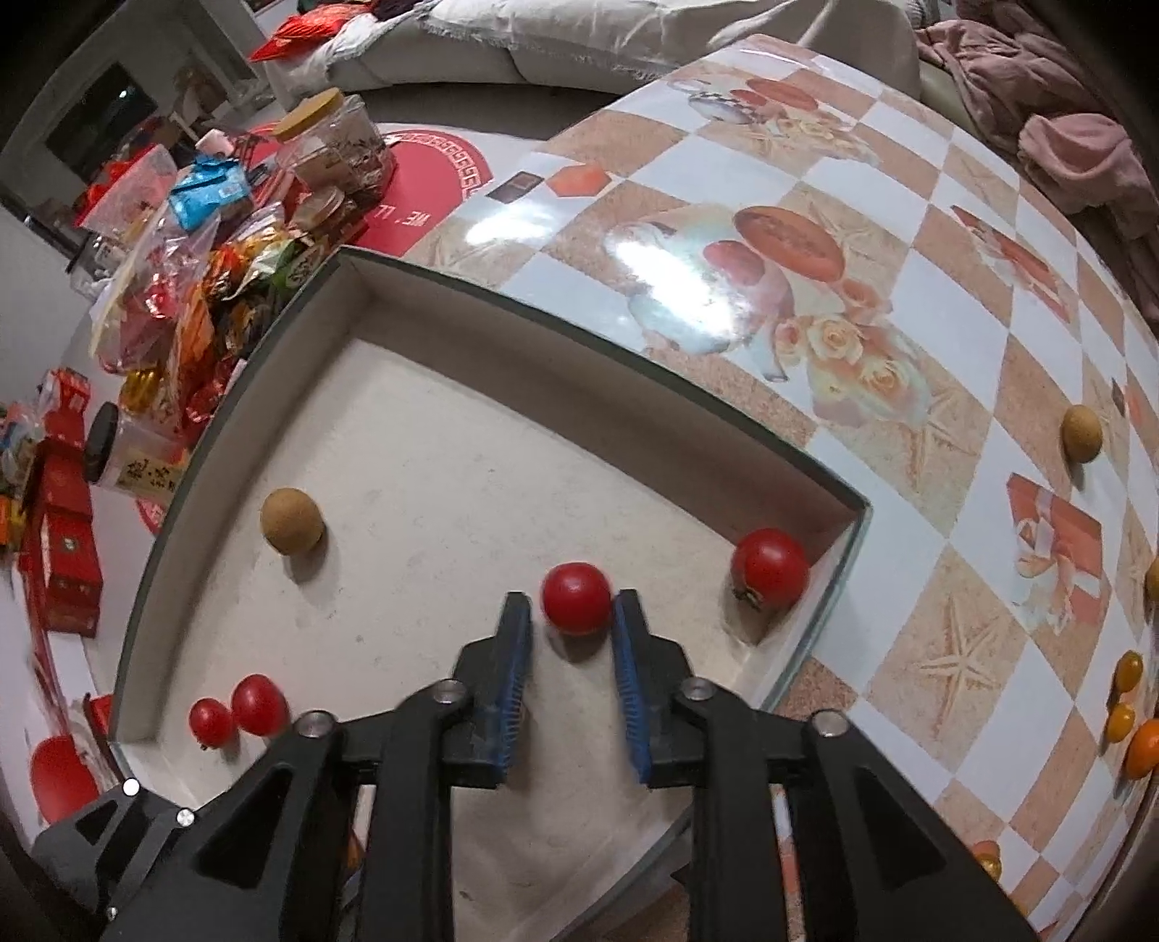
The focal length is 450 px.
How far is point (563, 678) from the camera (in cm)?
12.6
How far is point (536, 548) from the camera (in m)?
0.137
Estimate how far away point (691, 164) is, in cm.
17.2
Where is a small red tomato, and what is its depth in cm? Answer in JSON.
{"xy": [577, 593], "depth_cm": 10.9}
